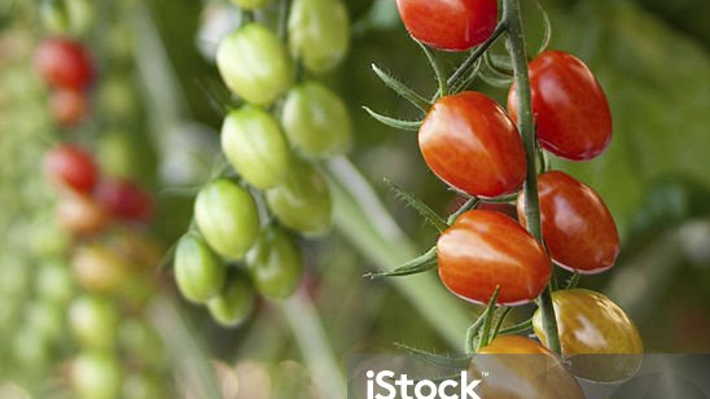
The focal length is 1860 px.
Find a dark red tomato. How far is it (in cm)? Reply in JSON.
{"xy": [491, 259], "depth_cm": 54.4}
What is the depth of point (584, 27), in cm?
99.5
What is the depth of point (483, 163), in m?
0.551
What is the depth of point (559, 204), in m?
0.578
